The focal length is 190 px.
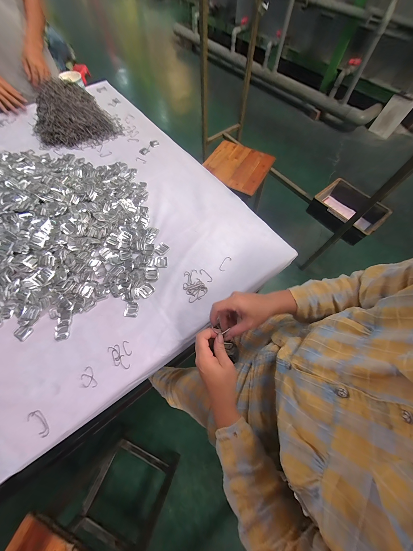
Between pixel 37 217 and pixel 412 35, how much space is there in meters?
2.55

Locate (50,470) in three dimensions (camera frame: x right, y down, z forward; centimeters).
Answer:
(-65.3, 81.5, 79.5)

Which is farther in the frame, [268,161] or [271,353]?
[268,161]

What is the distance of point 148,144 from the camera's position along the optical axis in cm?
71.0

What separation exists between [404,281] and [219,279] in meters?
0.33

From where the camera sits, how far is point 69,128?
0.67 m

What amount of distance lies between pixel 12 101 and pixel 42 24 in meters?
0.33

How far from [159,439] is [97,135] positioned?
1.36m

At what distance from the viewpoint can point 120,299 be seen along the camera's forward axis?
46.4cm

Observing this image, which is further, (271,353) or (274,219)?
(274,219)

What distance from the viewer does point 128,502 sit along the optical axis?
858mm

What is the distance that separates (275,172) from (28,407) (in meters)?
1.53

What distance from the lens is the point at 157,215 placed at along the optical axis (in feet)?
1.89

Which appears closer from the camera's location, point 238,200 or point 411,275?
point 411,275

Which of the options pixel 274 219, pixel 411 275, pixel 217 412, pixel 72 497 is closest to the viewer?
pixel 411 275

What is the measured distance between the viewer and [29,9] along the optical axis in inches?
28.56

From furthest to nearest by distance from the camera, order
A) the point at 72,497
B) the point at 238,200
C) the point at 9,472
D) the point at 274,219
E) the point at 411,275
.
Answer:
the point at 274,219 → the point at 72,497 → the point at 238,200 → the point at 9,472 → the point at 411,275

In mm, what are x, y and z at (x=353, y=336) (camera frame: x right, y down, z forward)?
(193, 80, 250)

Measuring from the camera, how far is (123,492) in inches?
34.28

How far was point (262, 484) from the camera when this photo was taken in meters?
0.26

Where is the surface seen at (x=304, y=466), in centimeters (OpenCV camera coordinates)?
(10.4, 20.2, 20.2)

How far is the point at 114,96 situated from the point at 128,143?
13.33 inches

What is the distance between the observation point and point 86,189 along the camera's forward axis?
577 millimetres
